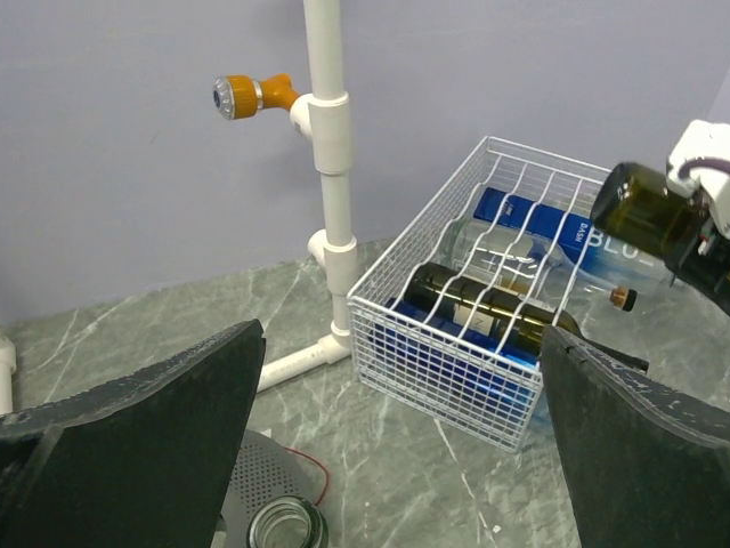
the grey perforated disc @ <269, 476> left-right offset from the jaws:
128 millimetres to the left
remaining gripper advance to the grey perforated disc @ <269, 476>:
55 millimetres
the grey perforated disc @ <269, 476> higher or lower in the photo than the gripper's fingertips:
lower
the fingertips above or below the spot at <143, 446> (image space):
above
